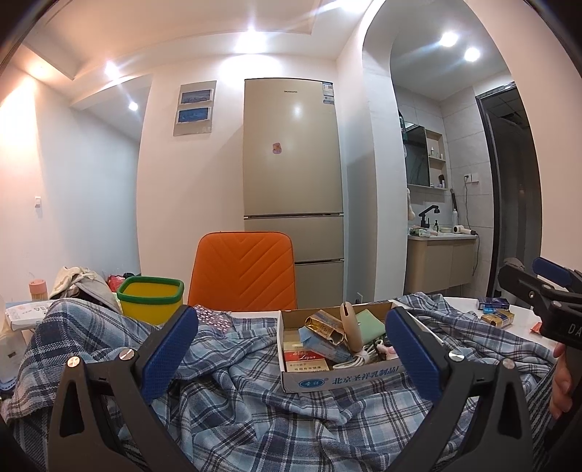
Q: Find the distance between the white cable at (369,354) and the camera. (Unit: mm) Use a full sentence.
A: The white cable at (369,354) appears at a camera distance of 291 millimeters.
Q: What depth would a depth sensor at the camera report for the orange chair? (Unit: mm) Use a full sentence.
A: The camera sees the orange chair at a depth of 714 millimeters.
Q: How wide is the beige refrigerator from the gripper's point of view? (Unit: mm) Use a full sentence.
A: Side to side, the width of the beige refrigerator is about 509 millimeters.
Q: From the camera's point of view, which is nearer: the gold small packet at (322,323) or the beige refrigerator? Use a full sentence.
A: Looking at the gold small packet at (322,323) and the beige refrigerator, what sits nearer the lens is the gold small packet.
